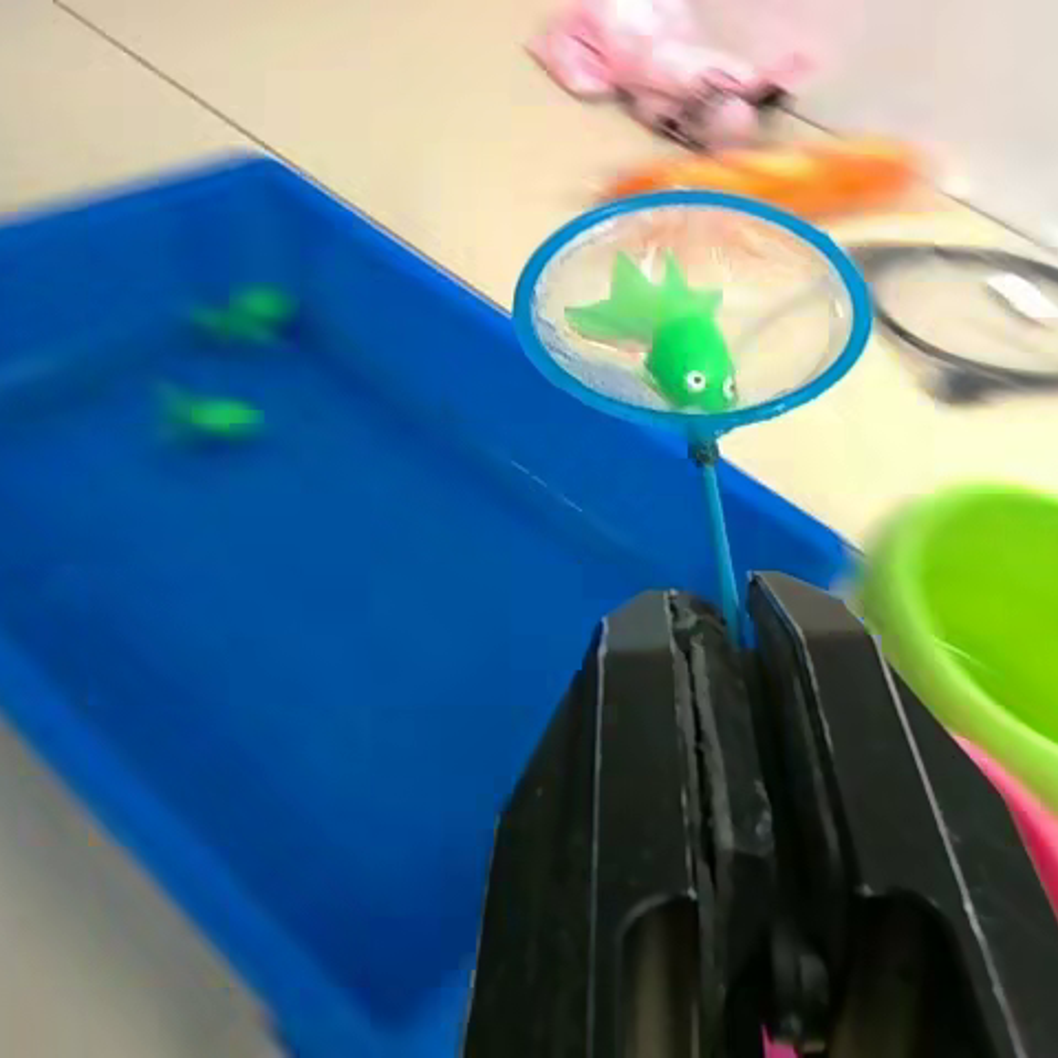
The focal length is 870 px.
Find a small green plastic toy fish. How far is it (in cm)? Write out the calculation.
Position in the image: (199, 417)
Edges: (164, 407), (261, 430)
Size in the image = sqrt((261 - 164)^2 + (430 - 407)^2) = 100 px
True size ≈ 3.9 cm
Distance from the camera = focal length * true size / size in the image = 870 * 3.9 / 100 = 33.9 cm
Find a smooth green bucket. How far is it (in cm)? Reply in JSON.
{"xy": [1037, 567], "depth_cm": 28.9}
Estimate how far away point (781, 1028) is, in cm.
6.1
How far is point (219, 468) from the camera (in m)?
0.317
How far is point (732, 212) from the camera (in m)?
0.198
